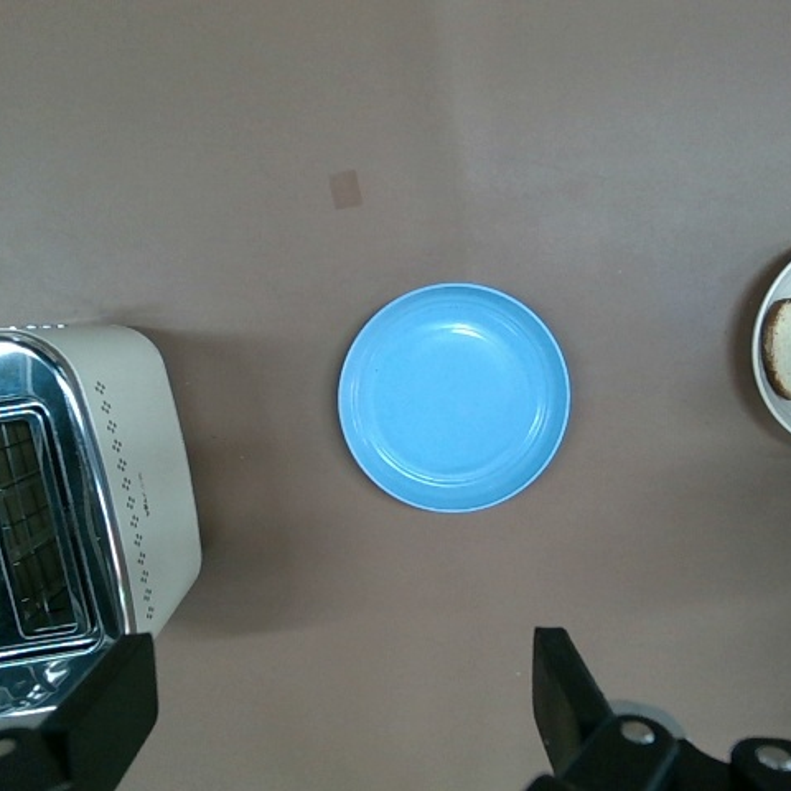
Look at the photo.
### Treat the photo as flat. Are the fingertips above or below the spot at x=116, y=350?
below

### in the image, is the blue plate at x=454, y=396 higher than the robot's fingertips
yes

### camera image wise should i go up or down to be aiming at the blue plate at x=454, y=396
up

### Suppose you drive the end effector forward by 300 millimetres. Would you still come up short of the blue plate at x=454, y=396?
yes

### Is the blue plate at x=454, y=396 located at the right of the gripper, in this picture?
yes

